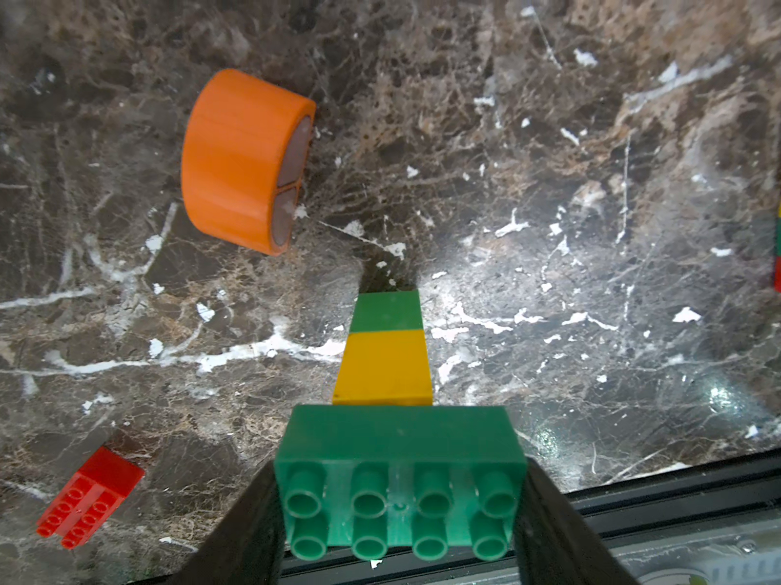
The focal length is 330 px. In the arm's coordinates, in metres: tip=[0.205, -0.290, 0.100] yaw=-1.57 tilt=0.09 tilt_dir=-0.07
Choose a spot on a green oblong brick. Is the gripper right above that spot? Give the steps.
Green oblong brick: at (385, 311)
Spot straight below the gripper: (396, 478)
Gap right in the picture ≈ -0.004 m
Gap up in the picture ≈ 0.020 m
Picture right, in the arm's axes = (cos(yaw), sin(yaw)) = (cos(-1.57), sin(-1.57)) = (0.001, -1.000)
Picture up, in the arm's axes = (-sin(yaw), cos(yaw)) = (1.000, 0.001)
Move = gap right × picture right + gap up × picture up = -0.004 × (0.001, -1.000) + 0.020 × (1.000, 0.001) = (0.020, 0.004) m
New position = tip + move = (0.205, -0.290) + (0.020, 0.004) = (0.225, -0.286) m
Distance to move = √(0.020² + 0.004²) = 0.02040 m
Lined up (within 0.02 m)? 0.02040 ≥ 0.02, so no
